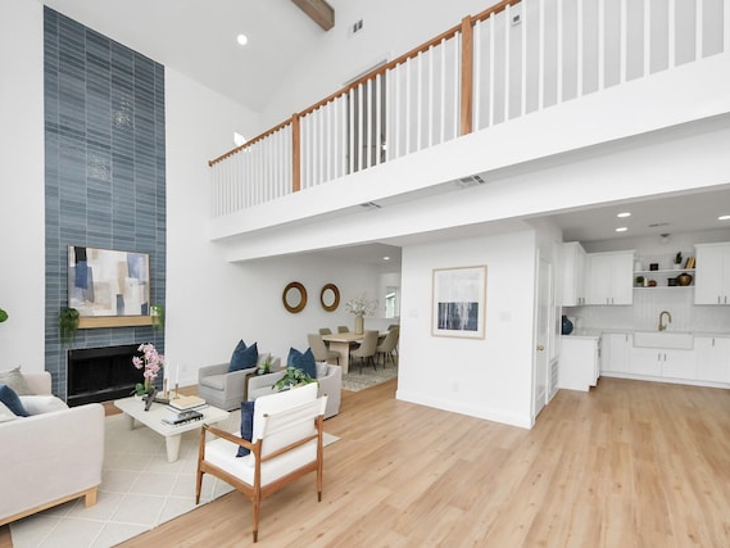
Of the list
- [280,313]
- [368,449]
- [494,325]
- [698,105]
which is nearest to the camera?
[698,105]

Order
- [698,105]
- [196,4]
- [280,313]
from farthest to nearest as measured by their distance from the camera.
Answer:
[280,313], [196,4], [698,105]

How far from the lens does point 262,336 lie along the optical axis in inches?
278

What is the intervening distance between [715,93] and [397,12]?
199 inches

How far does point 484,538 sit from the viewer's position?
2160 millimetres

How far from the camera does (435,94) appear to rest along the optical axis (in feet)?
15.8

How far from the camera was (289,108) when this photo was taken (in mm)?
6884

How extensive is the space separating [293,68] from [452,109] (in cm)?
397

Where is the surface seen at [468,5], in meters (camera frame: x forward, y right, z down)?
(4.78, 1.45, -3.74)

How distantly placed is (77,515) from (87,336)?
10.8ft

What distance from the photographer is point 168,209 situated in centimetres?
580

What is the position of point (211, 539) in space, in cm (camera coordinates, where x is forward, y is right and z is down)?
(219, -96, 166)

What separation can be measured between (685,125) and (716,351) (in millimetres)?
5624

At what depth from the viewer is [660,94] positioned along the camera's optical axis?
6.54 feet

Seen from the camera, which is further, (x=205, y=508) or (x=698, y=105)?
(x=205, y=508)

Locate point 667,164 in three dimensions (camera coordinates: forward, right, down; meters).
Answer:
(2.19, 1.97, -0.71)

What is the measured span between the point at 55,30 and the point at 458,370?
7.05m

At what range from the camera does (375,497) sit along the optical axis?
2.60m

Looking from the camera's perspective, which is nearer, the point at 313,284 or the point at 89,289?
the point at 89,289

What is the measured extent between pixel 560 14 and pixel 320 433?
3.31m

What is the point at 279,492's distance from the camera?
2.72 meters

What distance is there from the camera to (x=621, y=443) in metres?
3.48

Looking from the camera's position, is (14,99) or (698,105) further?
(14,99)
